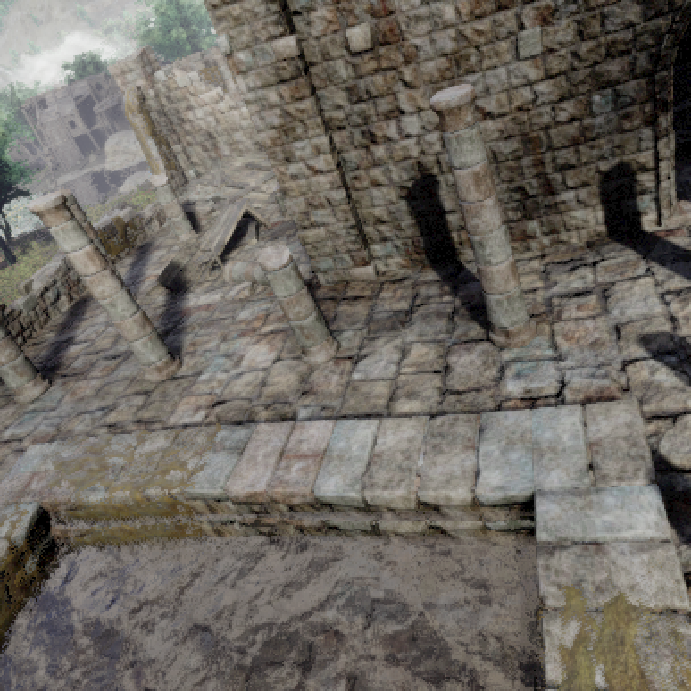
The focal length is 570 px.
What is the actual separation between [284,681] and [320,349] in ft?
16.8

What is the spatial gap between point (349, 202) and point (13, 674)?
8698mm

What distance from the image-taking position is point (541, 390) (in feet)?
25.9

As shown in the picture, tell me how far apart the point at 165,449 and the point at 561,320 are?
6522 millimetres

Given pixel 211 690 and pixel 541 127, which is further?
pixel 541 127

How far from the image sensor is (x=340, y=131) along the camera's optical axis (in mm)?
10472

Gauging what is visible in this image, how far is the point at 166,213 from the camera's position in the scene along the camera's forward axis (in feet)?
58.8

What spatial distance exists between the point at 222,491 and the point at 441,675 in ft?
11.9

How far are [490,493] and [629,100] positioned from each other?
6.95 meters

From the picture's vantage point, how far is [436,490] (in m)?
6.81

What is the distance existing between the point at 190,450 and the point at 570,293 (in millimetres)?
6633

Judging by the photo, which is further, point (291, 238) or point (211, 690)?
point (291, 238)

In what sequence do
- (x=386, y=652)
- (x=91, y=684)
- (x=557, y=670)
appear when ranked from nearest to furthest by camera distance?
(x=557, y=670), (x=386, y=652), (x=91, y=684)

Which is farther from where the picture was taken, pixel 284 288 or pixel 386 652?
pixel 284 288

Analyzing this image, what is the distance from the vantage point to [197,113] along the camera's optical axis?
21.2m

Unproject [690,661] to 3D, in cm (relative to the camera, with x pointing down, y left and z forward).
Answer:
(244, -270, 461)

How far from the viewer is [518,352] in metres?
8.72

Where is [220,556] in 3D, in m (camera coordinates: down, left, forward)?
(2.71, 1.62, 7.96)

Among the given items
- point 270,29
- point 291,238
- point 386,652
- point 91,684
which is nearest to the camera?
point 386,652

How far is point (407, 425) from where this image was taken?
7785 millimetres

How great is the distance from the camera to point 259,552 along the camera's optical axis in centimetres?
778

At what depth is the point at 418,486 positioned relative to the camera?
6967mm

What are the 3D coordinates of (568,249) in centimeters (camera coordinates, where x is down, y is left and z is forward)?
(-189, -431, 1066)
